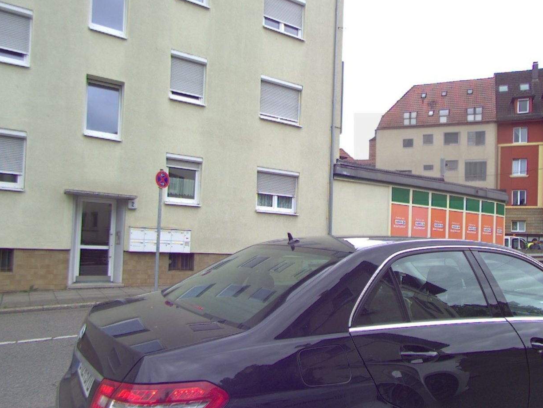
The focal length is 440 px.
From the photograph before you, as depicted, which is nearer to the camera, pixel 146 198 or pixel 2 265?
pixel 2 265

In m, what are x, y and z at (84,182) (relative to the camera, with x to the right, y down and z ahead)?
(-4.85, -0.52, 11.65)

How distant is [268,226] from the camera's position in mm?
14337

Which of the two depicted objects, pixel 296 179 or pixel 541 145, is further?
pixel 541 145

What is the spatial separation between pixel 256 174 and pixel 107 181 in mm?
4627

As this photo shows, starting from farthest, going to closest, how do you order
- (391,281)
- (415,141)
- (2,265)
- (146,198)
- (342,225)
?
(415,141) > (342,225) > (146,198) > (2,265) > (391,281)

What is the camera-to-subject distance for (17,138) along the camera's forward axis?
11.1 m

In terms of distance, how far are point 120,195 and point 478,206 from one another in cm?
1592

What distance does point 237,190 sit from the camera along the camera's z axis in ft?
45.4

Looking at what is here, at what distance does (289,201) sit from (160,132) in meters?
4.81

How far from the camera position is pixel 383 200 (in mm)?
17104

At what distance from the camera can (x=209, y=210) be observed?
43.9 feet

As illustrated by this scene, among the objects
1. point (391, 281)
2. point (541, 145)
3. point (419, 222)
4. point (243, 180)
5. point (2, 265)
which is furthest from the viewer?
point (541, 145)

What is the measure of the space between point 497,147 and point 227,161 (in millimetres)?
43128

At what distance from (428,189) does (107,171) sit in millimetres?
12806

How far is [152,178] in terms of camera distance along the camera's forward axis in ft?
35.6

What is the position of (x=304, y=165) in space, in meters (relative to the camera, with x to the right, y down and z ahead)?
(1.17, -1.27, 15.22)

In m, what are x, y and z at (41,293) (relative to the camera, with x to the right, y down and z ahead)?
(-5.32, 2.00, 10.29)

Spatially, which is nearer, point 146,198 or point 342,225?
point 146,198

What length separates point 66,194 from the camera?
1143cm

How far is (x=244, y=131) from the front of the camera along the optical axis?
46.1ft

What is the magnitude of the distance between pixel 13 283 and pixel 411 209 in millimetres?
13979

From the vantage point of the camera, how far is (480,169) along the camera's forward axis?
47973mm
